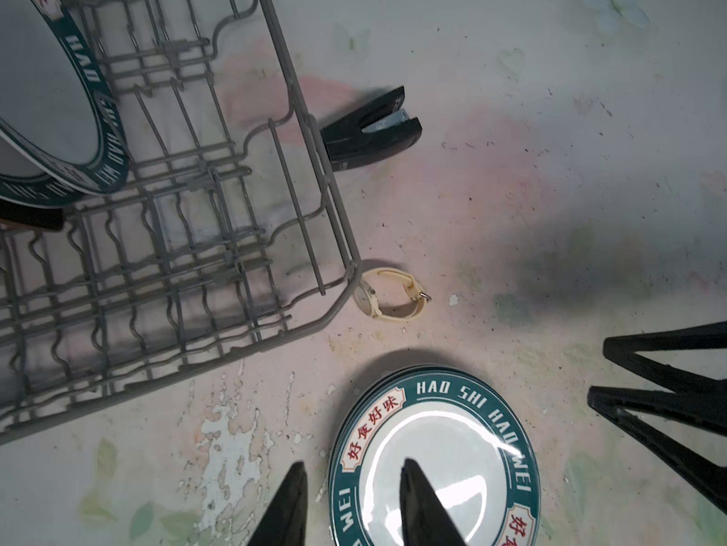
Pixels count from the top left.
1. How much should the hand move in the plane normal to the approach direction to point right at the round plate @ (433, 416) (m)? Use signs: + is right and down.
[0.069, 0.128]
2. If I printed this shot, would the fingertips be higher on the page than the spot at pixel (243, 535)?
yes
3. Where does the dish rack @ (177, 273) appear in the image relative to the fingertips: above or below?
above
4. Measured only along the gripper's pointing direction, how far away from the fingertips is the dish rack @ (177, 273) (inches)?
6.8
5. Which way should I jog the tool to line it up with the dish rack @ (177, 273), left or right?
left
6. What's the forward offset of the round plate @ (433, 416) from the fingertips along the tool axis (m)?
0.133
